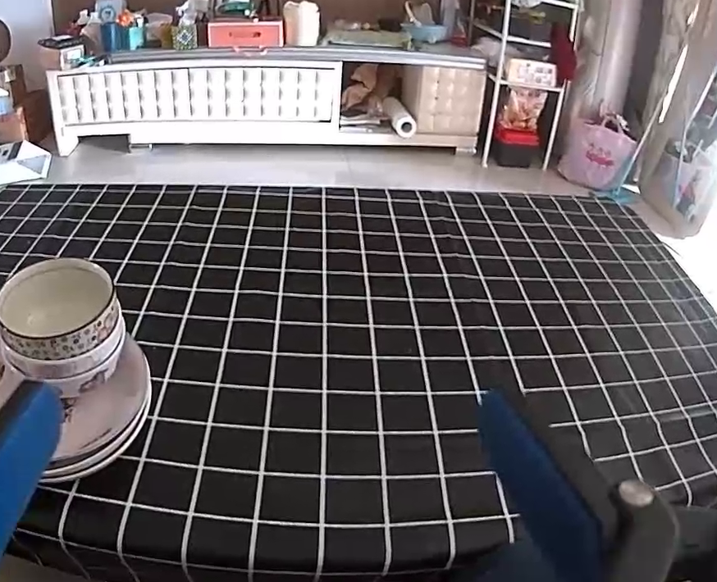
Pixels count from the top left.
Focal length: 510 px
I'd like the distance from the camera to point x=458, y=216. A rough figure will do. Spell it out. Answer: Seventy-five centimetres
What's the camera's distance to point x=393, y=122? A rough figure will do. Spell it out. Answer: One hundred ninety-one centimetres
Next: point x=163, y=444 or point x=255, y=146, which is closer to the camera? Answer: Point x=163, y=444
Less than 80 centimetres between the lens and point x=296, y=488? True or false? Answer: True
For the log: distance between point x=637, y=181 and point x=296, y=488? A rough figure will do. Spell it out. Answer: Two hundred seventeen centimetres
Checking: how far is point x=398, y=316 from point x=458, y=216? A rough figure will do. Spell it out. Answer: Twenty-six centimetres
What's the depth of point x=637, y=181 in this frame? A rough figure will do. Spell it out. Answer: One hundred ninety-eight centimetres
